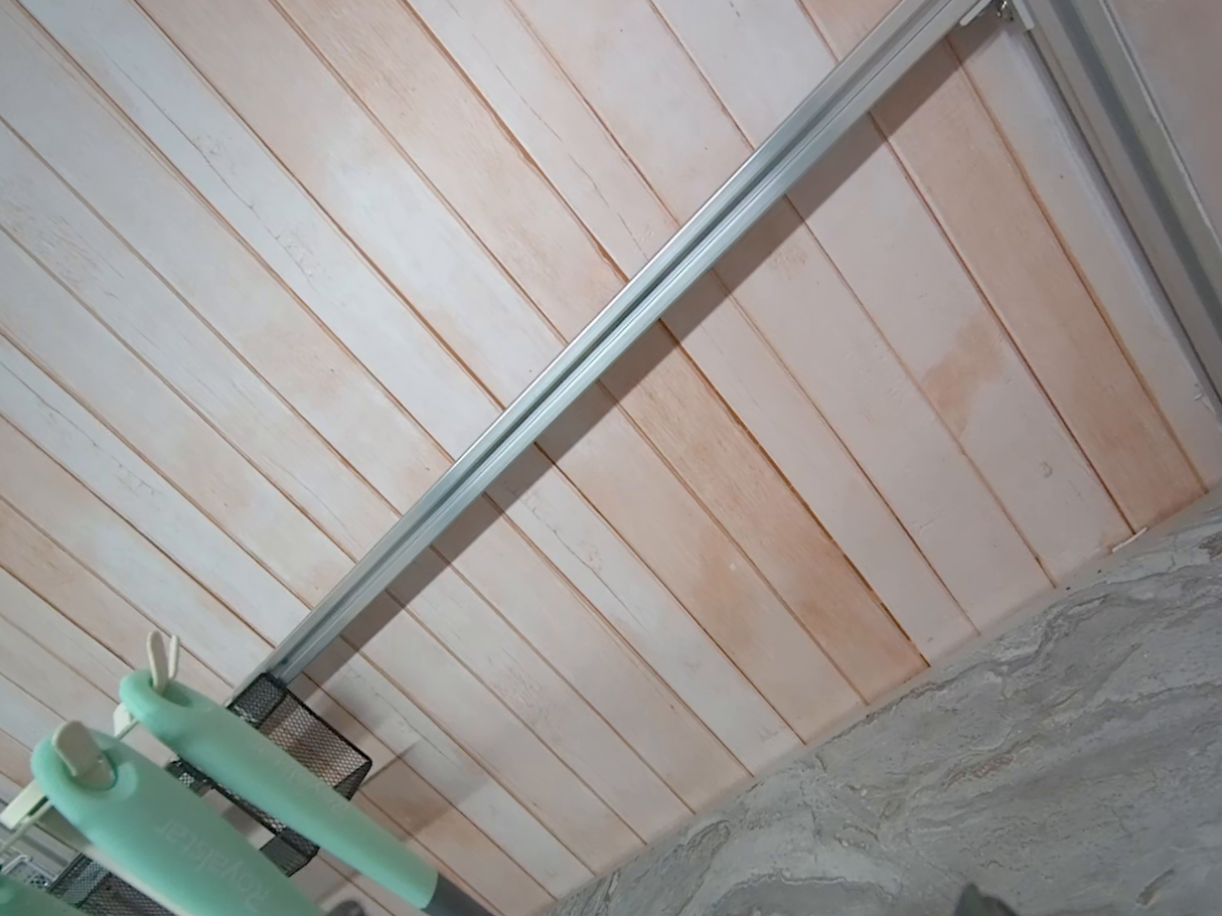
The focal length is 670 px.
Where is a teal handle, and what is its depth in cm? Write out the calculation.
Pixel: (190, 724)
Opposite edges: (125, 678), (433, 893)
Apparent size = √((433 − 125)² + (893 − 678)²) = 376 px
True size ≈ 10.9 cm
Distance from the camera = focal length × true size / apparent size = 670 × 10.9 / 376 = 19.4 cm
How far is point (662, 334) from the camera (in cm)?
51.8
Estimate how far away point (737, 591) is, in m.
0.600
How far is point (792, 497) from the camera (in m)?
0.560
